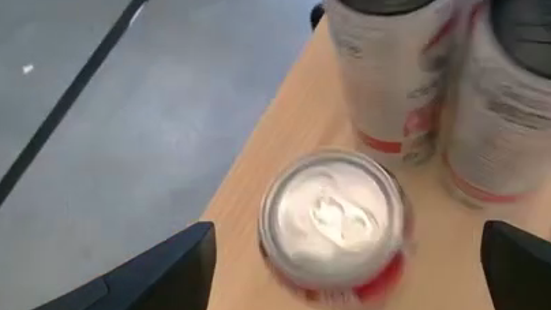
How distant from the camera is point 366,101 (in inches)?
8.47

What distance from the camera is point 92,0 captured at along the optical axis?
193.2 cm

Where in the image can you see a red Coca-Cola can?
[332,220]

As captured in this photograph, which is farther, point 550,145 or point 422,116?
point 422,116

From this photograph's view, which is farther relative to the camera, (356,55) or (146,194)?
(146,194)

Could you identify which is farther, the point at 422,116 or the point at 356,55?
the point at 422,116

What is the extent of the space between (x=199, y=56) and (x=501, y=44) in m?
1.615

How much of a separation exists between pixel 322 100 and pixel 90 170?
1.436 m

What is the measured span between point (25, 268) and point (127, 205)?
392 millimetres

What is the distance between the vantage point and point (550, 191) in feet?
1.300

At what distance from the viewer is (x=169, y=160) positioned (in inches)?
60.21

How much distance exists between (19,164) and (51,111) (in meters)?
0.227

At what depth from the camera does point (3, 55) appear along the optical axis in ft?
6.275

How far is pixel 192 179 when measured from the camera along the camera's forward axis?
1.481 meters

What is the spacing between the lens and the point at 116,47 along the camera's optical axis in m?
1.791

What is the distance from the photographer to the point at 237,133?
1.514m

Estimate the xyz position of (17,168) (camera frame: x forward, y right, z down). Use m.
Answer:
(1.666, -0.945, 0.051)

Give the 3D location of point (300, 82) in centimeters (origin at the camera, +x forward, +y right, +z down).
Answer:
(33.3, 2.0, -5.4)
